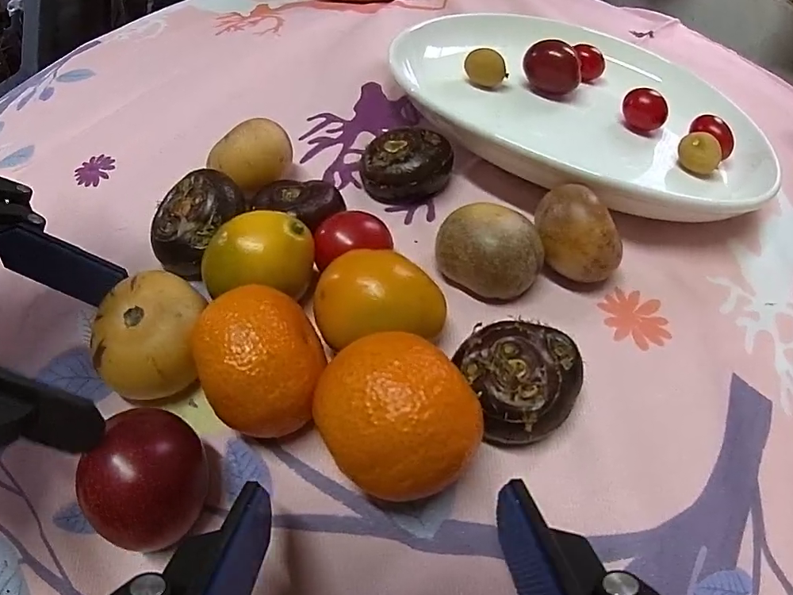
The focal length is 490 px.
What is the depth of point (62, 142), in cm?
26.1
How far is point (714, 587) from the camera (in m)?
0.12
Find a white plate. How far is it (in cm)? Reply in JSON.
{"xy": [547, 140], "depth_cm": 24.2}
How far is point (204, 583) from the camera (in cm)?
7.9
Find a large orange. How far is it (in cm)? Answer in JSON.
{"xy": [397, 416], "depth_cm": 11.6}
